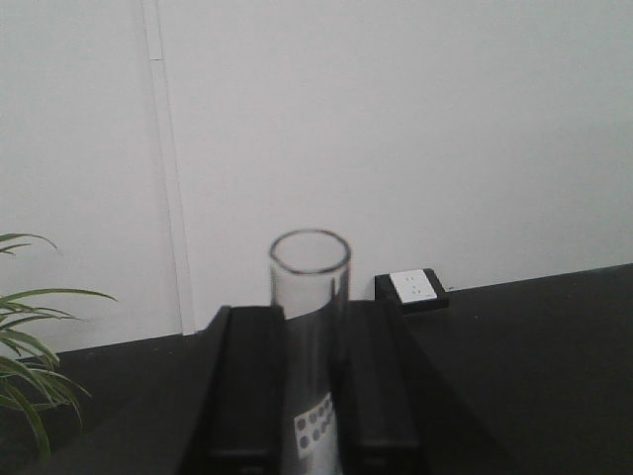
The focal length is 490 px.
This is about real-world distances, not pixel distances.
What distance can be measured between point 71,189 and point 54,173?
4.0 cm

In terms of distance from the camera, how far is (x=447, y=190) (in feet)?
3.762

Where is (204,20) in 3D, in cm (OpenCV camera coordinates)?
(-19.1, -37.3, 93.3)

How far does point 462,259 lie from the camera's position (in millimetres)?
1198

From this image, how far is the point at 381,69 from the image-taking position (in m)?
1.043

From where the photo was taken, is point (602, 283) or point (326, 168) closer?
point (326, 168)

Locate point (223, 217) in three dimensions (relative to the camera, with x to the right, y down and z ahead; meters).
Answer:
(-0.172, 0.002, 1.023)

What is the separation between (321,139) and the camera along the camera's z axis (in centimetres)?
104.2

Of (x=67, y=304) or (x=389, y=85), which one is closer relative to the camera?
(x=67, y=304)

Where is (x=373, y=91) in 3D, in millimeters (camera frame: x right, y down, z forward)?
(147, -268, 1049)

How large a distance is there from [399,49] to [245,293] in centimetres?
61.9

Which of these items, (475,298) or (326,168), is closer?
(326,168)

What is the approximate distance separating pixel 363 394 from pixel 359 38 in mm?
1019

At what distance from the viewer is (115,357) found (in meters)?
0.958

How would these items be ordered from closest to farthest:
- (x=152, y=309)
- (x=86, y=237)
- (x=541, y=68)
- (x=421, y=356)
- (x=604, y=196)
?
(x=421, y=356) → (x=86, y=237) → (x=152, y=309) → (x=541, y=68) → (x=604, y=196)

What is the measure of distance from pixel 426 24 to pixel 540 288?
67.7cm

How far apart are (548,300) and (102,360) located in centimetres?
96.4

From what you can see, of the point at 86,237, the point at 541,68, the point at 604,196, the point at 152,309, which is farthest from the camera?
the point at 604,196

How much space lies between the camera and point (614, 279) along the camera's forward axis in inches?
48.08

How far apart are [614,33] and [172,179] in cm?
108.0

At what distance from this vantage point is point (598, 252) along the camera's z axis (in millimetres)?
1299

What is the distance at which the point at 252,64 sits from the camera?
97.3 cm

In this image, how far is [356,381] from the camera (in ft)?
0.290
